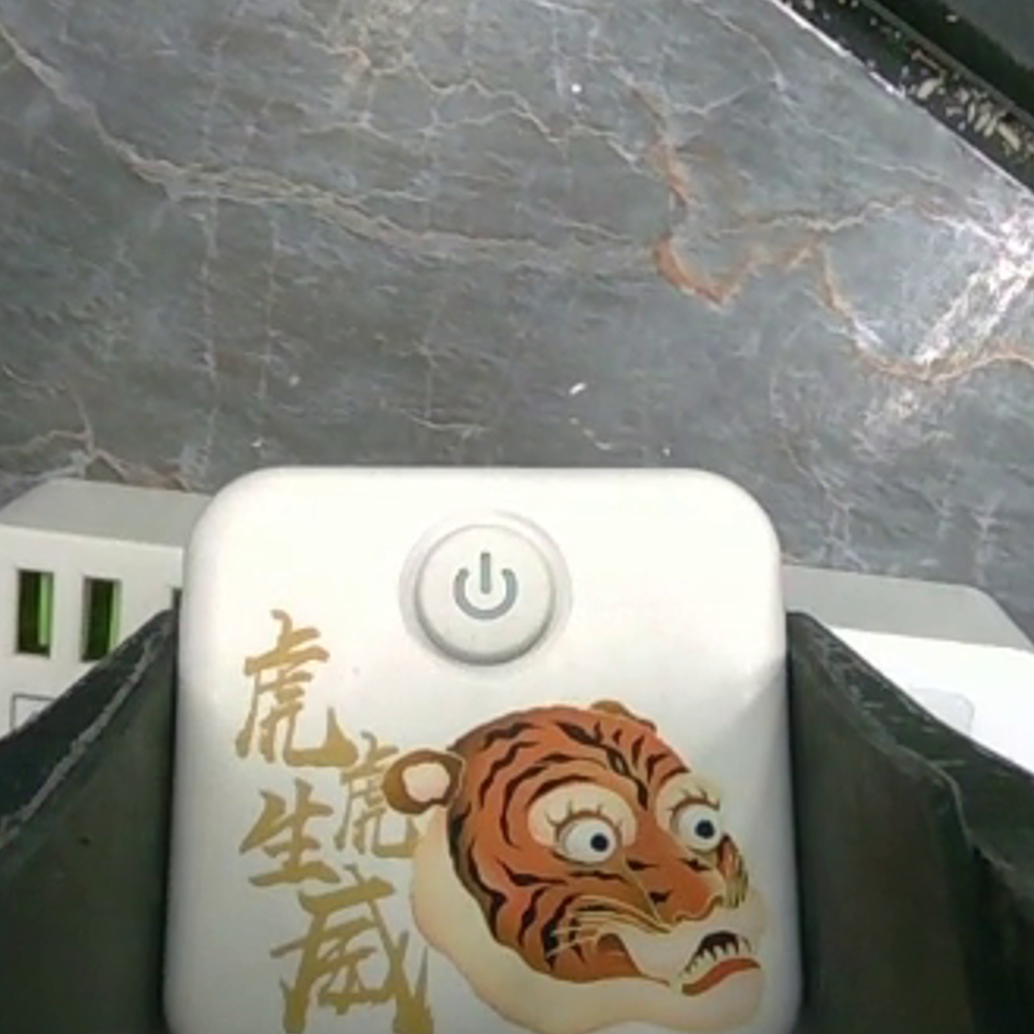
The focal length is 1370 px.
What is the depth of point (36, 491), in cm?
20.9
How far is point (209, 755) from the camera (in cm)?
12.0
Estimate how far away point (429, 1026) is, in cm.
11.6
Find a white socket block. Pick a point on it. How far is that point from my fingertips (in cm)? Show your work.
Where the fingertips would meet: pixel (496, 645), depth ~ 14.9 cm
White socket block: pixel (479, 803), depth ~ 11.9 cm
Ahead = object depth - fingertip depth = 11.9 - 14.9 = -3.0 cm
Right of the fingertips ~ -0.1 cm
Down from the fingertips ~ 1.0 cm
Total distance = sqrt(ahead**2 + right**2 + down**2) = sqrt((-3.0)**2 + (-0.1)**2 + 1.0**2) = 3.2 cm
